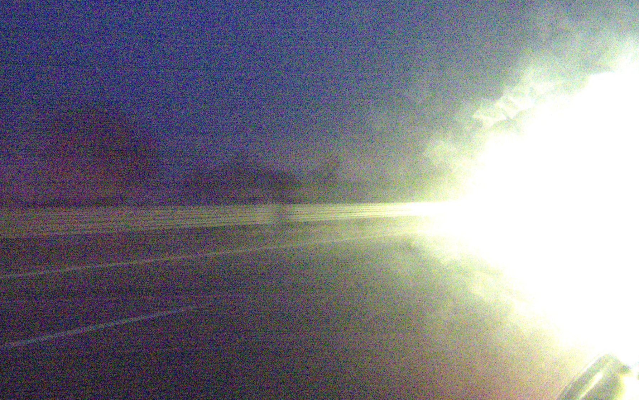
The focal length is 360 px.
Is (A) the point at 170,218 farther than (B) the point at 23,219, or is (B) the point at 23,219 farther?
(A) the point at 170,218

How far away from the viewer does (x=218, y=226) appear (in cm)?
1311

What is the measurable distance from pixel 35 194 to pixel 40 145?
1.61 metres

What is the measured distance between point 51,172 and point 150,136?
48363mm

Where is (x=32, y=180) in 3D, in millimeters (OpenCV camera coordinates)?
(-9756, -613, 11749)

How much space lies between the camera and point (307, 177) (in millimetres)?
19036

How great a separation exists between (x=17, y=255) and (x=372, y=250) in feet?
29.7

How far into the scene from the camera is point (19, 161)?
11928 millimetres

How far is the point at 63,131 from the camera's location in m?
43.8

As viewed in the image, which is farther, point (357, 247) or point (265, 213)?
point (265, 213)

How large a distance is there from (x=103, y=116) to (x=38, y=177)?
134 feet

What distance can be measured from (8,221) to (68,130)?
52.0 metres

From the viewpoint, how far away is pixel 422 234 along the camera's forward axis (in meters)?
13.9

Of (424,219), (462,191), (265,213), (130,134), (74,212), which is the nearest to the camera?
(74,212)

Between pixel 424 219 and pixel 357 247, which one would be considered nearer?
pixel 357 247

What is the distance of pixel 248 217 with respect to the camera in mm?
13411

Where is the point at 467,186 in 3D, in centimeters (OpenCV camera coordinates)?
(1285, -111, 3129)

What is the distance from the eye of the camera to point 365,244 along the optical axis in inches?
425

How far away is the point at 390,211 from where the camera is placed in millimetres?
19292

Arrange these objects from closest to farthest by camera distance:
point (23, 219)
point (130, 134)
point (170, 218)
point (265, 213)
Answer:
point (23, 219), point (170, 218), point (265, 213), point (130, 134)

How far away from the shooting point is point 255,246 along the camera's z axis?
1021 cm

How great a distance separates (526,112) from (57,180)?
46.0 feet

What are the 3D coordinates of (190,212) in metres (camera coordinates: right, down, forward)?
(-4.36, 0.39, 11.90)
